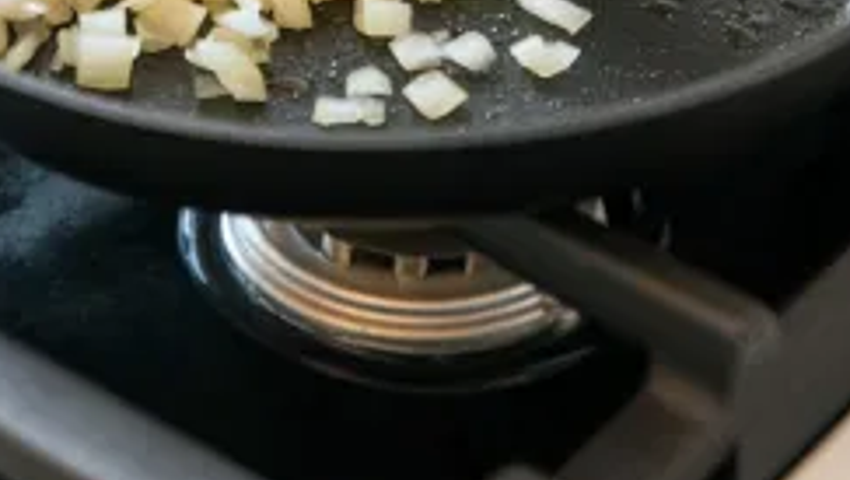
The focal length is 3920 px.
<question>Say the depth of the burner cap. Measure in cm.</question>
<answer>Depth: 83.6cm.</answer>
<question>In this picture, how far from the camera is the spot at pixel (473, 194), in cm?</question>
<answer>About 77.7cm.</answer>
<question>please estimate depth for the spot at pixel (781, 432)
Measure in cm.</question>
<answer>It's about 81.2cm away.</answer>
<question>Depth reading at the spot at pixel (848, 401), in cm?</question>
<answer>Looks like 83.5cm.</answer>
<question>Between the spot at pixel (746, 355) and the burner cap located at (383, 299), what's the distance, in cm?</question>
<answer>Straight line: 9.2cm.</answer>
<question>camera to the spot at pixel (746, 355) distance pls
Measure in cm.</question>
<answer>Roughly 77.9cm.</answer>
